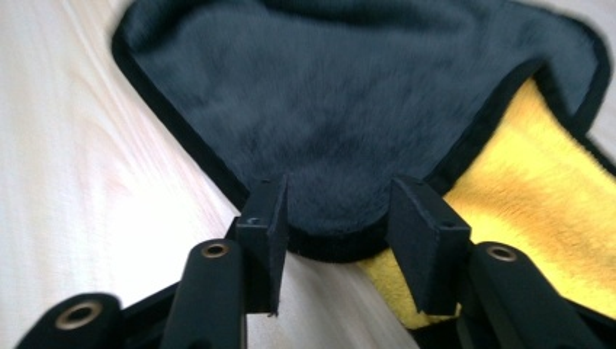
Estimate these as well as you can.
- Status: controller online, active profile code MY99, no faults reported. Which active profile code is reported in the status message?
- The active profile code is MY99.
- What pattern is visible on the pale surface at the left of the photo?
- The pale surface has a streaked wood-grain pattern.
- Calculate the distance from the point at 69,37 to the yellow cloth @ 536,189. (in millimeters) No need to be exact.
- approximately 268 millimetres
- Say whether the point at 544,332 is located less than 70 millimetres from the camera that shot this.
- yes
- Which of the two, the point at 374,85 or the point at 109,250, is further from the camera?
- the point at 374,85
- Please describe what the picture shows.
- The picture shows a black two-fingered gripper above a folded, soft-looking cloth that is dark grey on one side and yellow on the other, with a black hem, lying on a light tabletop.
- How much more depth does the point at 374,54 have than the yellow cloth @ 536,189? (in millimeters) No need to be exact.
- approximately 48 millimetres
